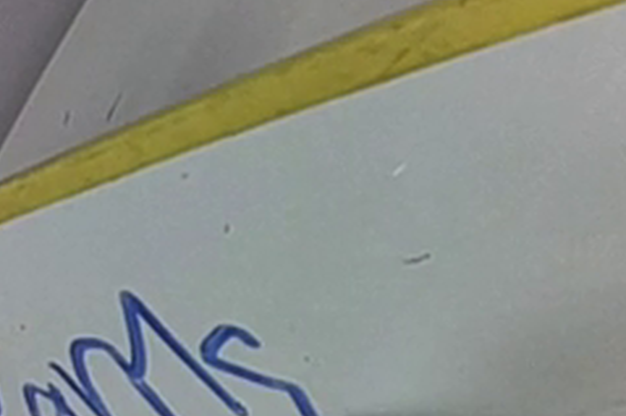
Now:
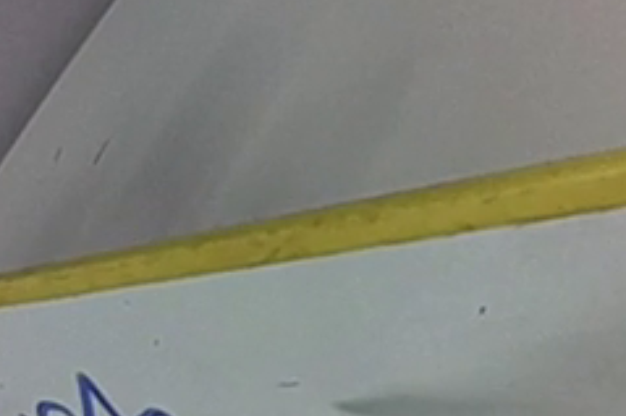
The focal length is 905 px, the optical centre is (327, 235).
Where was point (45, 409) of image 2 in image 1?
[81, 349]
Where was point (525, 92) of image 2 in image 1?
out of view
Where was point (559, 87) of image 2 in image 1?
out of view
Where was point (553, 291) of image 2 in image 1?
out of view
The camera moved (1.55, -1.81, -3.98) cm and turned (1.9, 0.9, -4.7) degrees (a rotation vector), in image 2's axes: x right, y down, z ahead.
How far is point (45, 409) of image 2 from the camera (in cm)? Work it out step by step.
Same point in image 1: (81, 349)
Lens distortion: too large to triangulate
Depth by eye ≈ 19.7 cm
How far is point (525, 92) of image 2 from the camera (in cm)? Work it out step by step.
Same point in image 1: out of view, so can't triangulate
Depth by eye ≈ 43.8 cm
